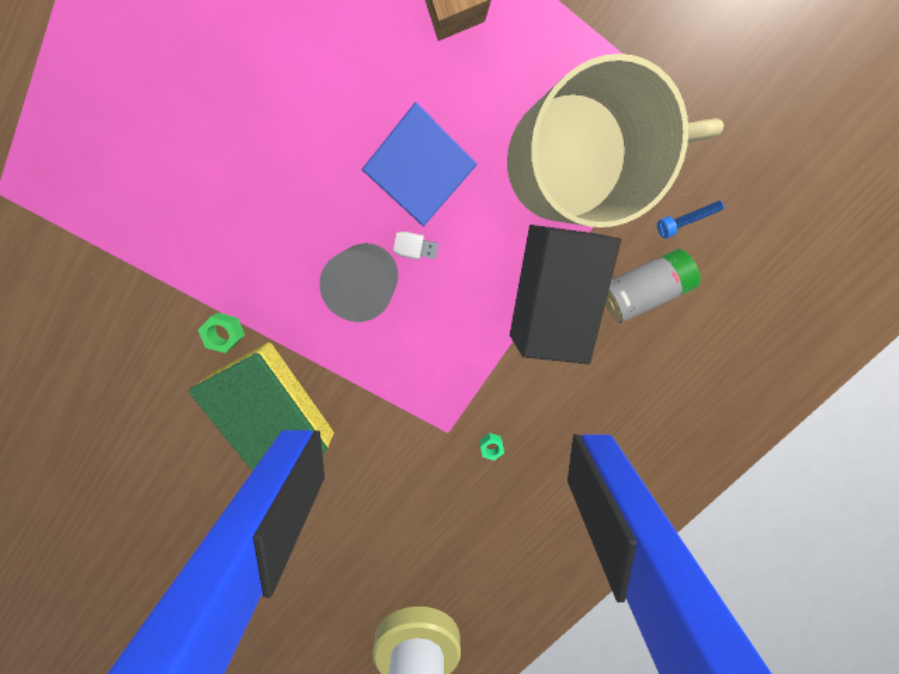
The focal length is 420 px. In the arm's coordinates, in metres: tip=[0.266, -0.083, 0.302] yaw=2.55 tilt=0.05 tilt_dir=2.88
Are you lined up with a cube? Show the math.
Cube: at (419, 164)
Spot straight below the gripper: (436, 294)
Error right in the picture ≈ -0.012 m
Error up in the picture ≈ 0.091 m
Picture right, in the arm's axes = (cos(yaw), sin(yaw)) = (cos(2.55), sin(2.55)) = (-0.830, 0.558)
Picture up, in the arm's axes = (-sin(yaw), cos(yaw)) = (-0.558, -0.830)
Move = error right · picture right + error up · picture up = -0.012 · (-0.830, 0.558) + 0.091 · (-0.558, -0.830) = (-0.041, -0.082) m
Target = tip + move = (0.266, -0.083) + (-0.041, -0.082) = (0.225, -0.165) m
Distance to move = √((-0.041)² + (-0.082)²) = 0.092 m
Lined up (within 0.02 m)? 0.092 ≥ 0.02, so no
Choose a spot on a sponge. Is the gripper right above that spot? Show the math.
Sponge: at (257, 403)
Spot straight below the gripper: (436, 294)
Error right in the picture ≈ -0.136 m
Error up in the picture ≈ -0.079 m
Picture right, in the arm's axes = (cos(yaw), sin(yaw)) = (cos(2.55), sin(2.55)) = (-0.830, 0.558)
Picture up, in the arm's axes = (-sin(yaw), cos(yaw)) = (-0.558, -0.830)
Move = error right · picture right + error up · picture up = -0.136 · (-0.830, 0.558) + (-0.079) · (-0.558, -0.830) = (0.157, -0.010) m
Target = tip + move = (0.266, -0.083) + (0.157, -0.010) = (0.423, -0.093) m
Distance to move = √(0.157² + (-0.010)²) = 0.157 m
Lined up (within 0.02 m)? 0.157 ≥ 0.02, so no
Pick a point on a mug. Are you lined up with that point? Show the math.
Mug: at (603, 143)
Spot straight below the gripper: (436, 294)
Error right in the picture ≈ 0.117 m
Error up in the picture ≈ 0.110 m
Picture right, in the arm's axes = (cos(yaw), sin(yaw)) = (cos(2.55), sin(2.55)) = (-0.830, 0.558)
Picture up, in the arm's axes = (-sin(yaw), cos(yaw)) = (-0.558, -0.830)
Move = error right · picture right + error up · picture up = 0.117 · (-0.830, 0.558) + 0.110 · (-0.558, -0.830) = (-0.158, -0.026) m
Target = tip + move = (0.266, -0.083) + (-0.158, -0.026) = (0.108, -0.109) m
Distance to move = √((-0.158)² + (-0.026)²) = 0.160 m
Lined up (within 0.02 m)? 0.160 ≥ 0.02, so no
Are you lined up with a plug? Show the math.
Plug: at (415, 246)
Spot straight below the gripper: (436, 294)
Error right in the picture ≈ -0.017 m
Error up in the picture ≈ 0.038 m
Picture right, in the arm's axes = (cos(yaw), sin(yaw)) = (cos(2.55), sin(2.55)) = (-0.830, 0.558)
Picture up, in the arm's axes = (-sin(yaw), cos(yaw)) = (-0.558, -0.830)
Move = error right · picture right + error up · picture up = -0.017 · (-0.830, 0.558) + 0.038 · (-0.558, -0.830) = (-0.007, -0.041) m
Target = tip + move = (0.266, -0.083) + (-0.007, -0.041) = (0.259, -0.124) m
Distance to move = √((-0.007)² + (-0.041)²) = 0.042 m
Lined up (within 0.02 m)? 0.042 ≥ 0.02, so no
